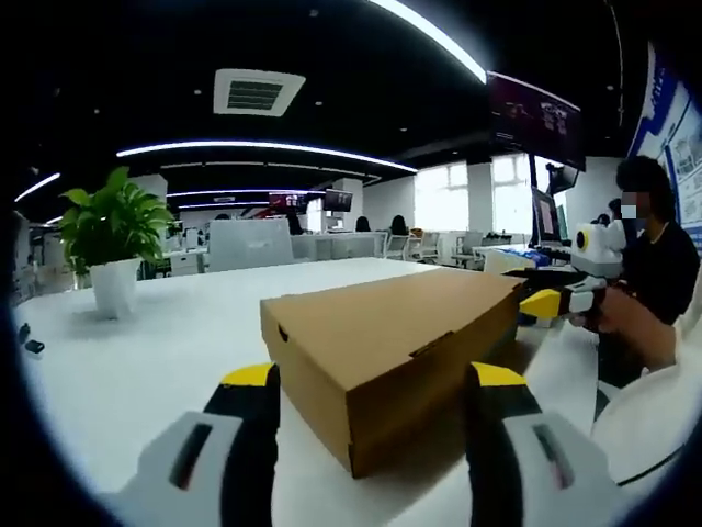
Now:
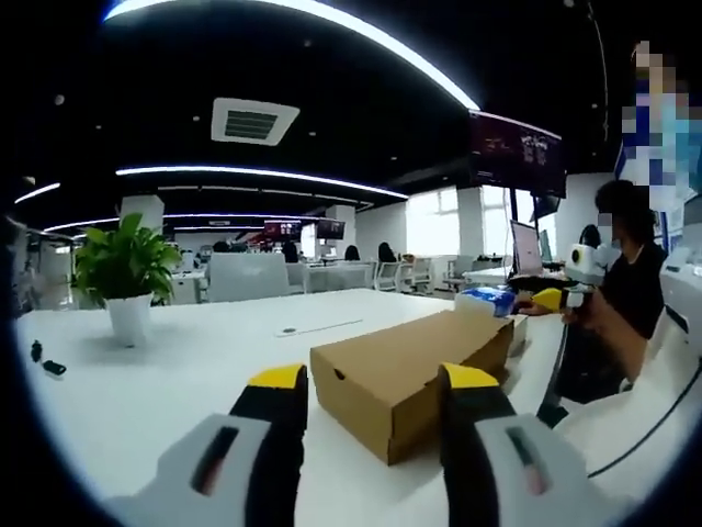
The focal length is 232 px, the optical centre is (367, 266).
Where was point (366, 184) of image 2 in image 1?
[374, 157]
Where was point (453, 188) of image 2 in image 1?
[463, 163]
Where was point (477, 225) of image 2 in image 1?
[487, 202]
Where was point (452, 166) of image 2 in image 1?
[462, 140]
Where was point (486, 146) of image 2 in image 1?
[505, 110]
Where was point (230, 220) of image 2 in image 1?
[235, 195]
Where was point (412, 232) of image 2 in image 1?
[420, 207]
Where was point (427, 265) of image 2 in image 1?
[435, 239]
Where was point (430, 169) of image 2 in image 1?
[439, 143]
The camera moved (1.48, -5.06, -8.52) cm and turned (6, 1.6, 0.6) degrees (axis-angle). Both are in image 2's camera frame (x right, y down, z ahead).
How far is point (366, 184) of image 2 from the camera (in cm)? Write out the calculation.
Match in image 1: (374, 157)
Lens distortion: too large to triangulate
Estimated depth ≈ 496.4 cm
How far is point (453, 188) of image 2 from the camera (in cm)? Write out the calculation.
Match in image 1: (463, 163)
Lens distortion: too large to triangulate
Estimated depth ≈ 505.6 cm
